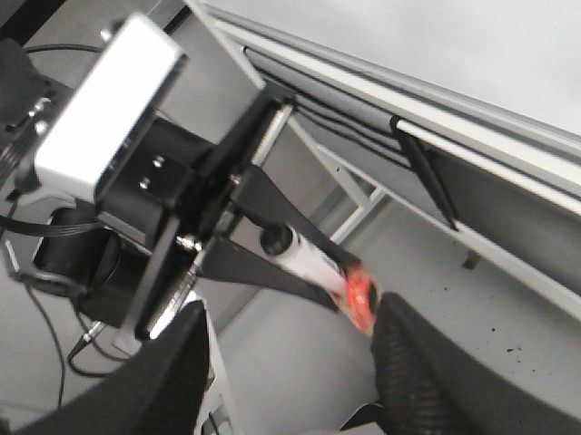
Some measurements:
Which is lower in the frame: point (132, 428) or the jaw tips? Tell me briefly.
In the frame, point (132, 428) appears lower than the jaw tips.
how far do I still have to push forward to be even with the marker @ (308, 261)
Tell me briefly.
The approach depth from the fingertips to the marker @ (308, 261) is about 7.2 centimetres.
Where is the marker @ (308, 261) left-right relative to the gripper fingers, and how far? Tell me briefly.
The left/right displacement of the marker @ (308, 261) relative to the tool tip is 0.6 centimetres right.
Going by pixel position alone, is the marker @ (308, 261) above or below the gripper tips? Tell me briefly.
The marker @ (308, 261) appears above the gripper tips in the frame.
